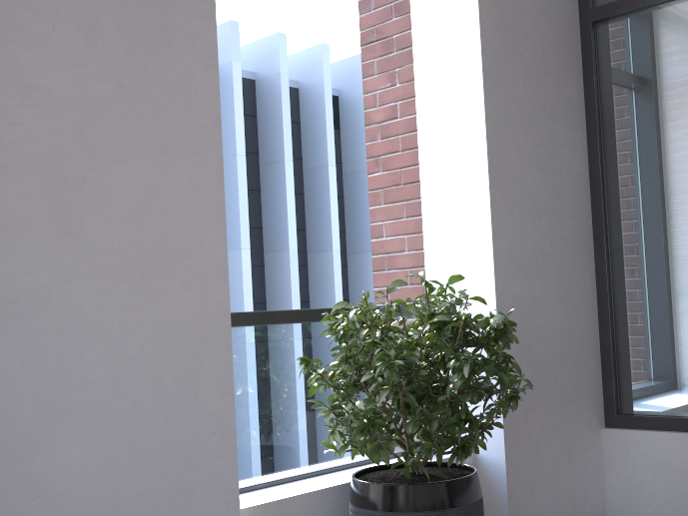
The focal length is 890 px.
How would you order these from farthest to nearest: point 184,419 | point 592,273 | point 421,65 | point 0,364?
point 592,273, point 421,65, point 184,419, point 0,364

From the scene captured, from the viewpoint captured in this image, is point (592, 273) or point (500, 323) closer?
point (500, 323)

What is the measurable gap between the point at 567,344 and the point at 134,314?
2.13m

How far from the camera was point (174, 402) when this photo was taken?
2.38m

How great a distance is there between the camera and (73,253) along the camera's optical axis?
2211 millimetres

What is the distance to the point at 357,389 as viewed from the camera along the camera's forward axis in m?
2.78

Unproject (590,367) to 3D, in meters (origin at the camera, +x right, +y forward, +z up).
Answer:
(1.10, 3.92, -0.49)

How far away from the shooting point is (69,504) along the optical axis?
214 cm

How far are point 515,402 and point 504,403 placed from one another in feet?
0.34

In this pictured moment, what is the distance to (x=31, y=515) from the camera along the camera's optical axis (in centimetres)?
208

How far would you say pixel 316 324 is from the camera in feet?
10.6

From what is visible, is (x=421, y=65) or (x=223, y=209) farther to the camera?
(x=421, y=65)

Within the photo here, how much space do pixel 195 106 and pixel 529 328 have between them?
176 centimetres

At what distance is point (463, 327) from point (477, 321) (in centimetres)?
6

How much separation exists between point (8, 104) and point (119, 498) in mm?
1007

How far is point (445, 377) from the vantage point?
9.95ft

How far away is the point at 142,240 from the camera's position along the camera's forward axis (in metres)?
2.35

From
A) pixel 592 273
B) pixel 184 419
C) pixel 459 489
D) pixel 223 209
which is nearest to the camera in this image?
pixel 184 419

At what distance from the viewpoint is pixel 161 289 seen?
2.38 m

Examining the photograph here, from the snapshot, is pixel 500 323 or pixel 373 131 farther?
pixel 373 131

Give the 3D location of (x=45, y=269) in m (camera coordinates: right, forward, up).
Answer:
(-0.72, 2.16, -0.03)

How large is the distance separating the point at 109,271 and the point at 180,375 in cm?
35

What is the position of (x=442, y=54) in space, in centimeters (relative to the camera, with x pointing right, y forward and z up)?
(41, 366, 84)
